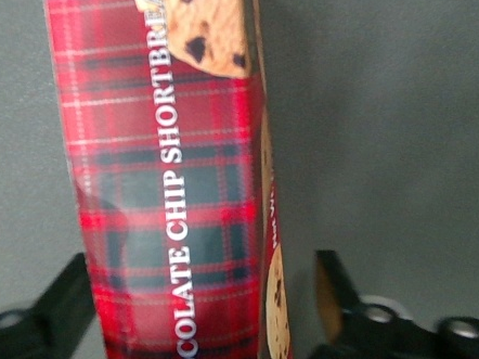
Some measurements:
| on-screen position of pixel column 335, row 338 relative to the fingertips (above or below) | below |
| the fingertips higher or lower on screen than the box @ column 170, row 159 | lower |
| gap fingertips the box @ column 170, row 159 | 9.1 centimetres |
